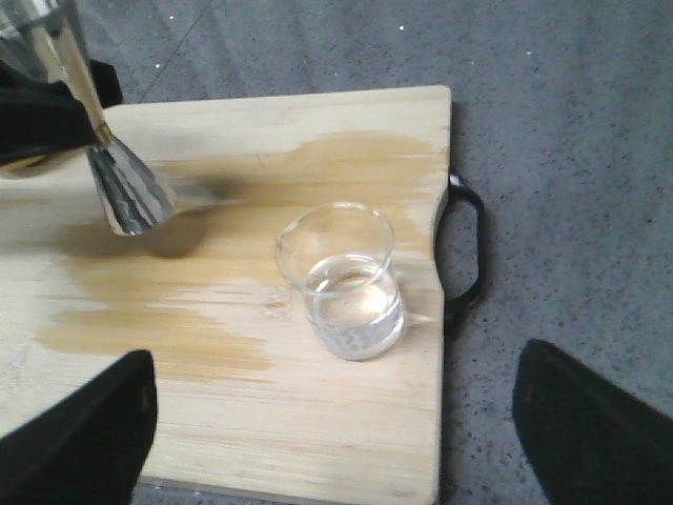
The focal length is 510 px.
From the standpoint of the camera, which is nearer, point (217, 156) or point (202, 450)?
point (202, 450)

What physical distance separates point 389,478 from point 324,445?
0.098 ft

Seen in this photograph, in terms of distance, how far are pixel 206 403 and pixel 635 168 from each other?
27.1 cm

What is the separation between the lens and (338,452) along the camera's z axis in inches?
8.36

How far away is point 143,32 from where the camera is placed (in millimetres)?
551

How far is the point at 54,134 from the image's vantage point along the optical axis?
0.230 meters

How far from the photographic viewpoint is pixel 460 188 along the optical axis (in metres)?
0.305

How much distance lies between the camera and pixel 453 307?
25.4 centimetres

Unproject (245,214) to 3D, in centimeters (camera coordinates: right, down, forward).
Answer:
(-5.8, -1.7, 31.6)

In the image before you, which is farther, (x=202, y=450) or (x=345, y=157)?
(x=345, y=157)

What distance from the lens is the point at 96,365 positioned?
264 mm

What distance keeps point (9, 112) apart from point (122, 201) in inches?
2.81

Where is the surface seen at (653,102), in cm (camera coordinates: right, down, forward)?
(20.4, -9.0, 33.8)

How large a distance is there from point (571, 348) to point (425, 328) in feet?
0.223

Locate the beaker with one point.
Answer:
(346, 282)

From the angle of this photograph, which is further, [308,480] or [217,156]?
[217,156]

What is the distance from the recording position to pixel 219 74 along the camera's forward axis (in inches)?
18.34

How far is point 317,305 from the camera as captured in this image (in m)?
0.215
